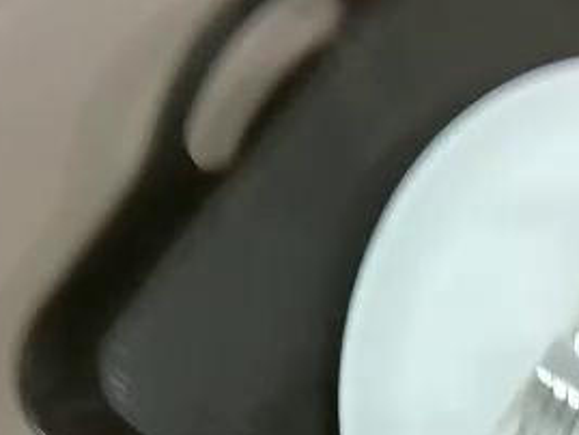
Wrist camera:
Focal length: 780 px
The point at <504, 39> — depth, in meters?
0.300

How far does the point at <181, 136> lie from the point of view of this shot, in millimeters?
278

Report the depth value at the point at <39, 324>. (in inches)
9.8

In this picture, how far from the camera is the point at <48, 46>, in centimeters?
28.1

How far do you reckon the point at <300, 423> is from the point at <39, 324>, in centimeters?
9.4

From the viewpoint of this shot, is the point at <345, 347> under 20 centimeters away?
No

